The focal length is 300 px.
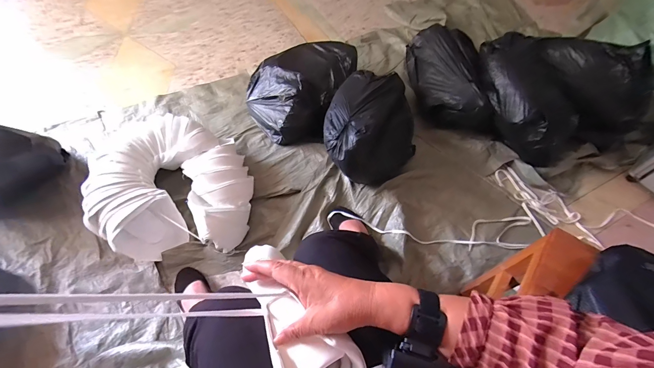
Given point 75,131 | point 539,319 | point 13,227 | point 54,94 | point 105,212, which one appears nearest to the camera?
point 539,319

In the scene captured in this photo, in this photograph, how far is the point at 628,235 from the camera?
39.72 inches

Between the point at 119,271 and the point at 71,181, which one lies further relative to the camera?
the point at 71,181

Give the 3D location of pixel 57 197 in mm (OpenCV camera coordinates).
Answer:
(-941, 48, 1036)

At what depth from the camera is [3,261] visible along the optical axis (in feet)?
3.001

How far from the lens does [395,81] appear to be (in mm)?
1102

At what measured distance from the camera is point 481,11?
1.699 meters

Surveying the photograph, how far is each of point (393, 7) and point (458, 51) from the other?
75.5 cm

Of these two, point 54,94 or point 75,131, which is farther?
point 54,94

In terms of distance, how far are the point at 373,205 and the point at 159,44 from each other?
54.45 inches

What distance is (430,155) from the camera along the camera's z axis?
109.9 cm

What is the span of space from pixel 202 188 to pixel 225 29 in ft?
3.637

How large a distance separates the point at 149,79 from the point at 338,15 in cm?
104.0

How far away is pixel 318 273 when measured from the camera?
359 millimetres

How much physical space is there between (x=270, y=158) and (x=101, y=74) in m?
0.966

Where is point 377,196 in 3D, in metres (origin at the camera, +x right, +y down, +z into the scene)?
(0.171, 0.042, 1.004)

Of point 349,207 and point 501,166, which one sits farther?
point 501,166

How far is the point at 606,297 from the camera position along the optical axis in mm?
416

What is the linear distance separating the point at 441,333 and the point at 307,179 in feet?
2.602

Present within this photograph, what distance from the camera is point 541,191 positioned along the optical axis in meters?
1.041

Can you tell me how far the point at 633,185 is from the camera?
43.78 inches

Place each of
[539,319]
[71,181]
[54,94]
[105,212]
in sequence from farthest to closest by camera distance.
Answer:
[54,94] → [71,181] → [105,212] → [539,319]

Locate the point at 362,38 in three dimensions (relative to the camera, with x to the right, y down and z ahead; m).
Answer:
(0.175, -0.718, 1.467)
